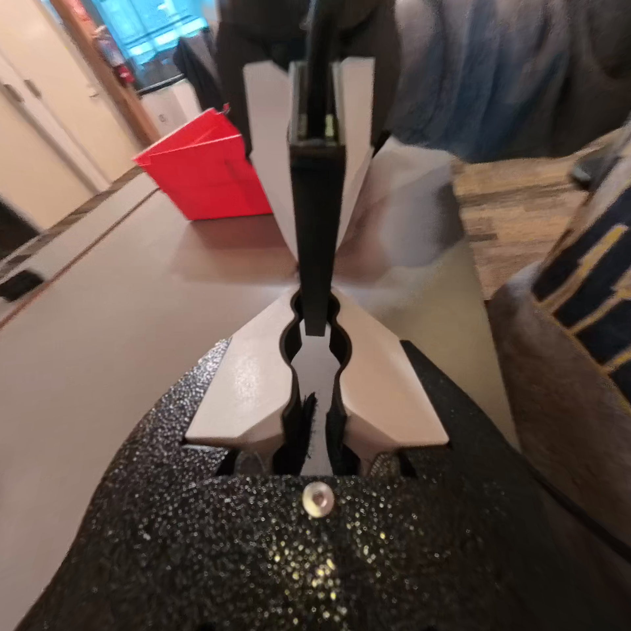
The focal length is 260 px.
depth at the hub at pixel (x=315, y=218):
7.0 centimeters
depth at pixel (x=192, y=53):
160.2 centimeters
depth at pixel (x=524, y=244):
114.4 centimeters
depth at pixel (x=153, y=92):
349.1 centimeters
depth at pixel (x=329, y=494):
5.1 centimeters
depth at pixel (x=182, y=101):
354.6 centimeters
